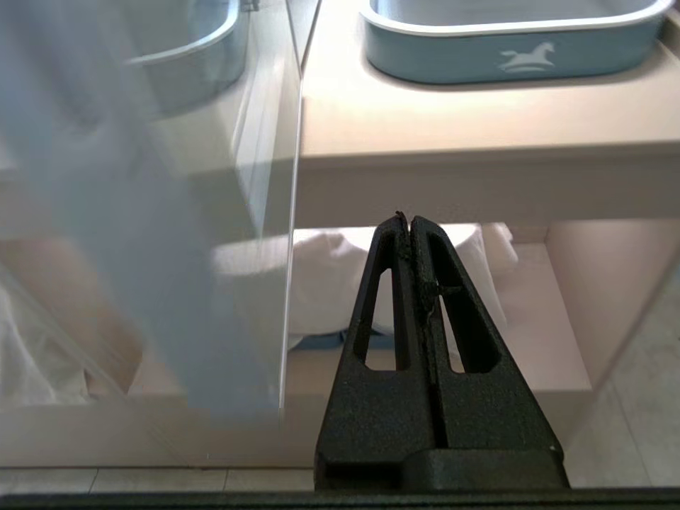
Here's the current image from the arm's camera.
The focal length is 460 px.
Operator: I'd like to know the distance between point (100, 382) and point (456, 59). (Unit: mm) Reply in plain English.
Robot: ~766 mm
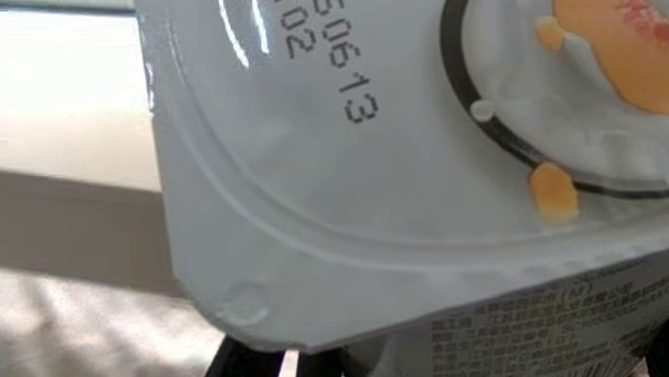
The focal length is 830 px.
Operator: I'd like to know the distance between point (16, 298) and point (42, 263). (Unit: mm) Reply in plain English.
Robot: ~370 mm
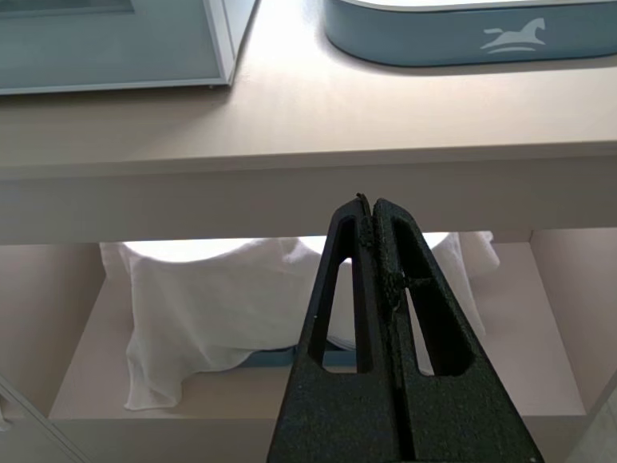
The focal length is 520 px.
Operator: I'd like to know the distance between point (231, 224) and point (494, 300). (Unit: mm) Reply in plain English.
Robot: ~588 mm
